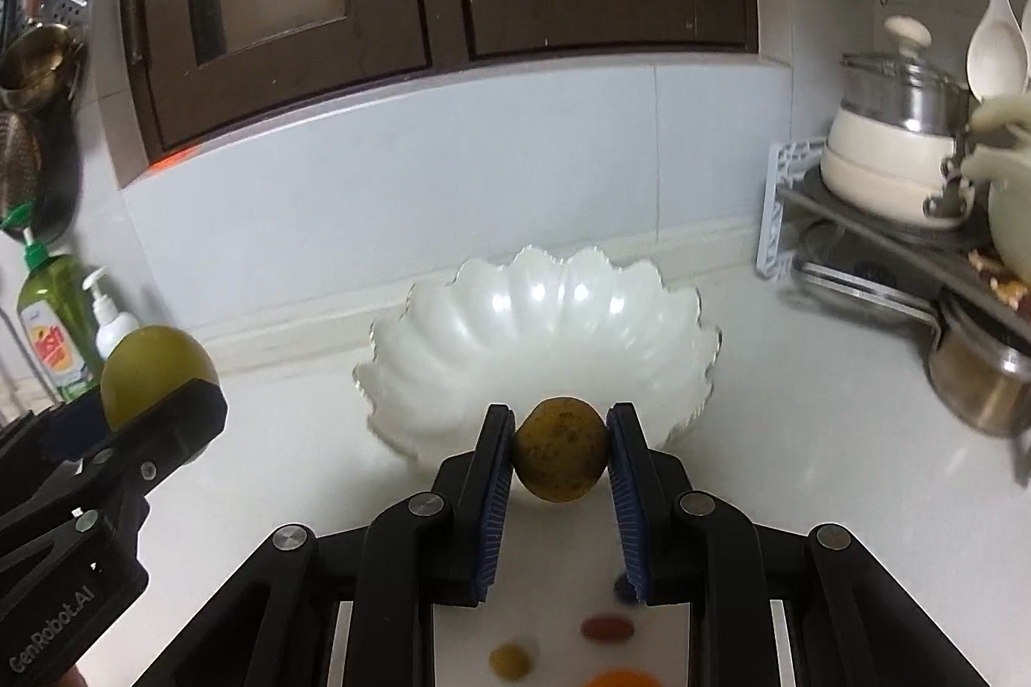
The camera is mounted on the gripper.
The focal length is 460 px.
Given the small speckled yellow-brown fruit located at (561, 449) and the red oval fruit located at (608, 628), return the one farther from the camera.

red oval fruit

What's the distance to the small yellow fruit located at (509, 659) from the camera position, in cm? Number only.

18.9

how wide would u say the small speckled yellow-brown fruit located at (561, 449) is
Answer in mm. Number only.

23

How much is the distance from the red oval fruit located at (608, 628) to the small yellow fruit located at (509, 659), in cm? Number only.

5.8

